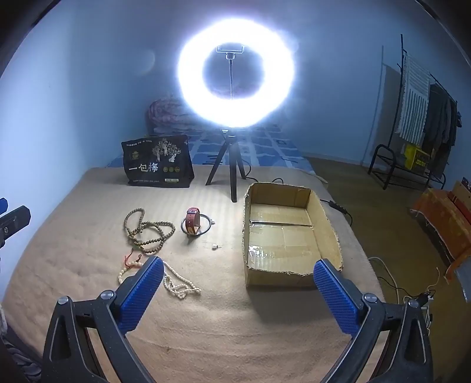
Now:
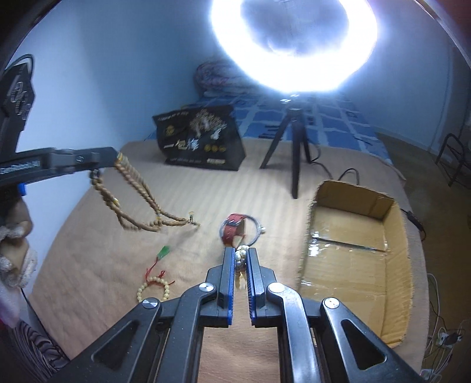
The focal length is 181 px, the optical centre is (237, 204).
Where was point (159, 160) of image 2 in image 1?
[122, 182]
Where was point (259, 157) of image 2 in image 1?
[204, 177]
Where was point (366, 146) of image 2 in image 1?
[292, 163]
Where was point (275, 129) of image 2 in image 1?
[215, 157]
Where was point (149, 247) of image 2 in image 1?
[123, 242]
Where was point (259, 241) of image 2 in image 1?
[211, 228]
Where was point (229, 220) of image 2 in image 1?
[189, 210]
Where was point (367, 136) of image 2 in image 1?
[293, 157]
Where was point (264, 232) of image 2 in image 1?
[214, 223]
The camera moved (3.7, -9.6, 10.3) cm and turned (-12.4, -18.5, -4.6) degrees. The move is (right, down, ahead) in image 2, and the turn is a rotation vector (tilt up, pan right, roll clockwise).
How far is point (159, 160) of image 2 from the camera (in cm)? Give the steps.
In image 1: (122, 182)
Lens distortion: too large to triangulate
Depth by eye ≈ 52.0 cm
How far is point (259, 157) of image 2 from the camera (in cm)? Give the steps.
In image 1: (204, 177)
Lens distortion: small
Without the rotation = (204, 177) rotated by (12.4, 18.5, 4.6) degrees = (267, 135)
Parallax in y = 135 - 157 = -22 px
Pixels from centre = 135 - 204 = -69 px
Depth = (focal length × move down - pixels from centre × move ahead) / parallax = (181 × (-9.6) - (-69) × 10.3) / (-22) = (-1737.6 - (-710.7)) / (-22) = -1026.9 / (-22) = 46.7 cm
